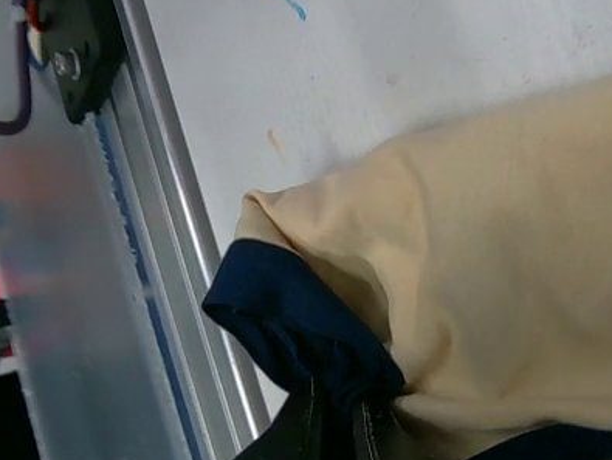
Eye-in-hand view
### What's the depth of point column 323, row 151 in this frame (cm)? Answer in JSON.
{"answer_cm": 15.3}

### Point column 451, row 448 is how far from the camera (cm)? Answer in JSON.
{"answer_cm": 11.2}

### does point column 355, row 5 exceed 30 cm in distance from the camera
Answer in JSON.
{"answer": false}

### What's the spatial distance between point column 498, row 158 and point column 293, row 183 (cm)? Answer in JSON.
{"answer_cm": 7.8}

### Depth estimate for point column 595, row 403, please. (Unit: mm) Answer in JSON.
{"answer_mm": 87}

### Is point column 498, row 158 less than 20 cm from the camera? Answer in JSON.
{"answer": true}

